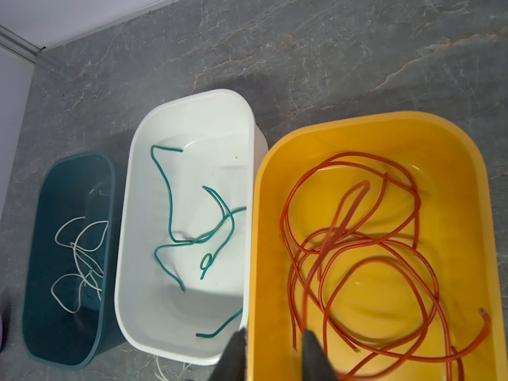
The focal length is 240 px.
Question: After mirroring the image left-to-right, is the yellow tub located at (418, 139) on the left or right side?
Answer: left

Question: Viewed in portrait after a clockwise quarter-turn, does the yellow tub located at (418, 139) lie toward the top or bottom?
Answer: bottom

